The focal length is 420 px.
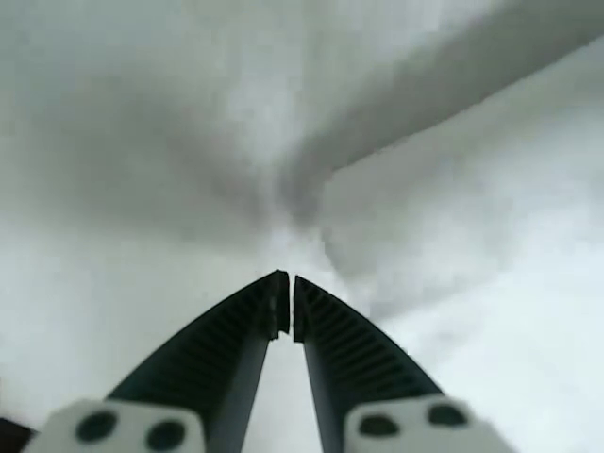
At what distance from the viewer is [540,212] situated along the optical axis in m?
0.120

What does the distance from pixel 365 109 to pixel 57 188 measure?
9.1cm

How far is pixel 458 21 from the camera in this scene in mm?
92

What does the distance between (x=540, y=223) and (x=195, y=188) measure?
9.8 cm

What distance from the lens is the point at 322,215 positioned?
0.125 metres

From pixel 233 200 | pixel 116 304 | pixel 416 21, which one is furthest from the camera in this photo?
pixel 116 304

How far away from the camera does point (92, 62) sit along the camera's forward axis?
0.336 ft

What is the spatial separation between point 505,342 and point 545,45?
100 mm

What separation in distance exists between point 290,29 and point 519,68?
0.053 metres

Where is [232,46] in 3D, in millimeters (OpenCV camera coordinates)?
(-18, -41, 98)

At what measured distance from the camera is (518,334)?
0.484 ft

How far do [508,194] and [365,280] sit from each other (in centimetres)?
5.0

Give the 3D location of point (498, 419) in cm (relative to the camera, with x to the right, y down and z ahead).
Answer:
(7.8, 8.1, 17.9)

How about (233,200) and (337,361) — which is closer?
(337,361)

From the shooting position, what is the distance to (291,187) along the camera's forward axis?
0.390ft

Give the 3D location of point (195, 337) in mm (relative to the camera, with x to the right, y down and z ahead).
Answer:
(-27, 26, 101)

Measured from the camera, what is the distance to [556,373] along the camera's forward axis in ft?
0.520

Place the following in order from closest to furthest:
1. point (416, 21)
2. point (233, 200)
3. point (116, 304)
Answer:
point (416, 21) → point (233, 200) → point (116, 304)

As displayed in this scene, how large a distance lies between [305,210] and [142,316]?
0.077m

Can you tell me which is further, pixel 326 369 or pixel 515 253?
pixel 515 253

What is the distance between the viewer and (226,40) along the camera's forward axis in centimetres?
9.7

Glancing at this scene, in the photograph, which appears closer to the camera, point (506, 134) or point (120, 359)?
point (506, 134)

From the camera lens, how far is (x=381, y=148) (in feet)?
0.364
